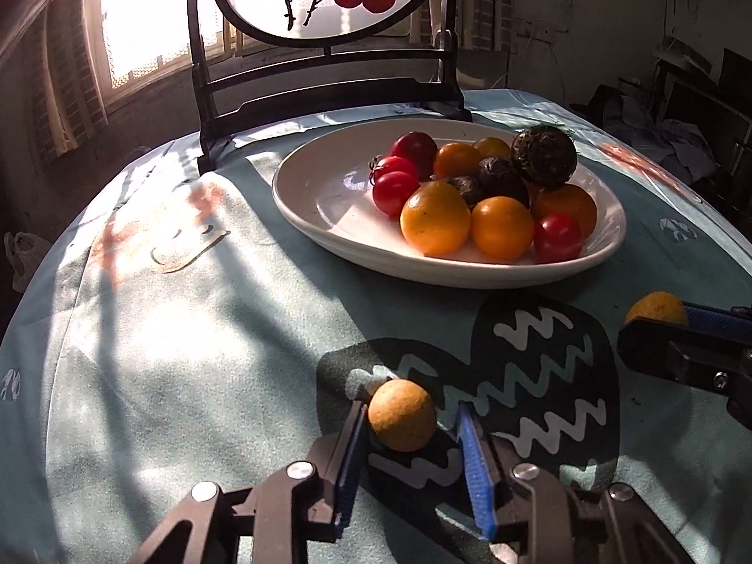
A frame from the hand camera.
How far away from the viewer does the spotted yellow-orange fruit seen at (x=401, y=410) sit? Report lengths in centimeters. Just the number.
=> 10.9
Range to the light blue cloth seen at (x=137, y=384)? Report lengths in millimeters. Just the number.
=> 126
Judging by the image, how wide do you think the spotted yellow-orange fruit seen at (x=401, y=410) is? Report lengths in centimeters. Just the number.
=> 2.7
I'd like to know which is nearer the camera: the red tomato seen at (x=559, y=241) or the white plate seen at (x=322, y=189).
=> red tomato
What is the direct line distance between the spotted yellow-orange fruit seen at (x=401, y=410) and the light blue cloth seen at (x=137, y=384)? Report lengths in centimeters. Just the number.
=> 14.5
